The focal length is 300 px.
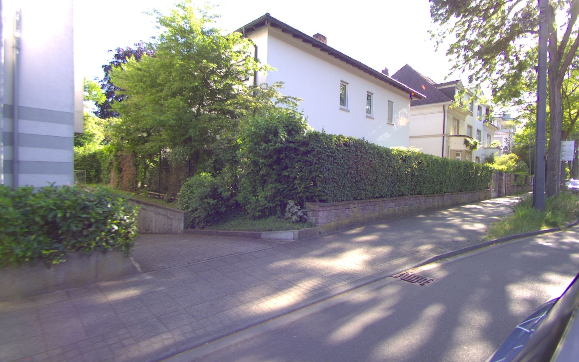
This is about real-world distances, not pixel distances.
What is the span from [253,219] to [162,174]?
767 cm

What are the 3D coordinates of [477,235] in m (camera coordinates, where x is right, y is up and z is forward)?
(4.80, -1.40, 7.49)

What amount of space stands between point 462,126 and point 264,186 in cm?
2981

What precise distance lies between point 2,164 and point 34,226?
164 inches

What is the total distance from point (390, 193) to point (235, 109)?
5422mm

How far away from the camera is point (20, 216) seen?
329 centimetres

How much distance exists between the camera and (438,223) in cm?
891

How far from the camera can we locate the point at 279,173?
788cm

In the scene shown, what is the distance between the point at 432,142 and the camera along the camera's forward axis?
28782 mm

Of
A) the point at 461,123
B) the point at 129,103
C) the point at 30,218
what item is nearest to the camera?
the point at 30,218

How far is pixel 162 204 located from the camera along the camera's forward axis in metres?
10.6

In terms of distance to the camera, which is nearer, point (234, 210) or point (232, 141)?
point (234, 210)

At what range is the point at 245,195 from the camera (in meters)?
8.40

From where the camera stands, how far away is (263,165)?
760cm

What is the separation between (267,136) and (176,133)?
4.36m

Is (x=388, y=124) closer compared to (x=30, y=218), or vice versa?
(x=30, y=218)

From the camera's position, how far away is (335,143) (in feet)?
23.6

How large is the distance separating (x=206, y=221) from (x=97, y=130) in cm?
2592

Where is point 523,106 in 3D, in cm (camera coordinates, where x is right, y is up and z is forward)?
(1977, 568, 2485)

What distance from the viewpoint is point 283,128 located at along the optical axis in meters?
7.31

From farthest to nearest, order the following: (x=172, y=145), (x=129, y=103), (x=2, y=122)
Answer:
(x=129, y=103) → (x=172, y=145) → (x=2, y=122)

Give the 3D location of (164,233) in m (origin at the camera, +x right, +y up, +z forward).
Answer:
(-4.00, -1.76, 9.86)
